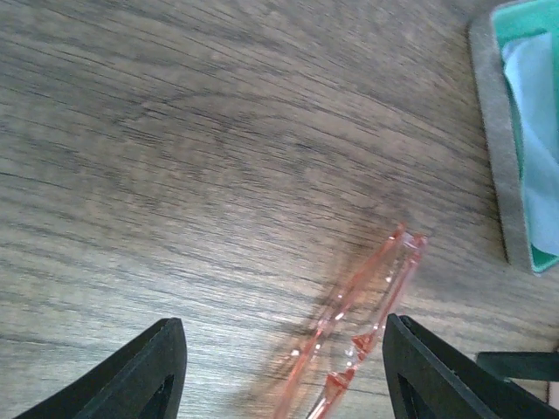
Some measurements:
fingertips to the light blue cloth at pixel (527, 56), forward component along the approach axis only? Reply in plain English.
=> The gripper's remaining advance to be level with the light blue cloth at pixel (527, 56) is 129mm.
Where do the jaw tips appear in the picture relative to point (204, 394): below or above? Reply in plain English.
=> In the picture, the jaw tips are above point (204, 394).
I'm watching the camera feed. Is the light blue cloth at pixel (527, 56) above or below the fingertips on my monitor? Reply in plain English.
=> In the frame, the light blue cloth at pixel (527, 56) is above the fingertips.
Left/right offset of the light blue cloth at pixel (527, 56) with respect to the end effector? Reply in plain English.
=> In the left-right direction, the light blue cloth at pixel (527, 56) is displaced from the claw by 131mm right.
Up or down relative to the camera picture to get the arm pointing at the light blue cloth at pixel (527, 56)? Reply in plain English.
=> From the wrist cam's viewpoint, getting the tool on the light blue cloth at pixel (527, 56) means going up.
